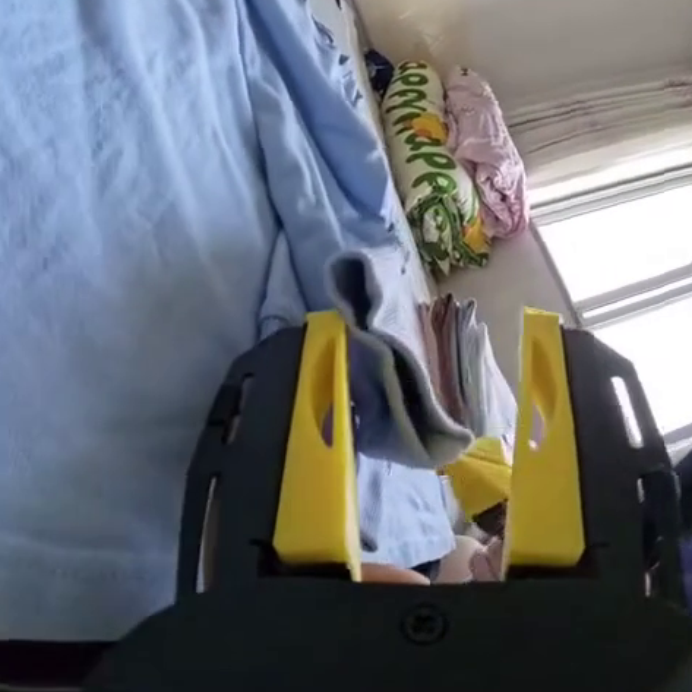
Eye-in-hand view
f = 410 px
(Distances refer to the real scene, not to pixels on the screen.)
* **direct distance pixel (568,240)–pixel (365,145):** 3.2 m.
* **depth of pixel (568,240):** 3.1 m.
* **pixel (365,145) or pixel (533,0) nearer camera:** Pixel (365,145).
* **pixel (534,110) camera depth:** 3.1 m.
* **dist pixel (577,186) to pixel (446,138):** 1.5 m.
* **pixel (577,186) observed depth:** 3.0 m.
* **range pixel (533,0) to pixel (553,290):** 2.6 m.
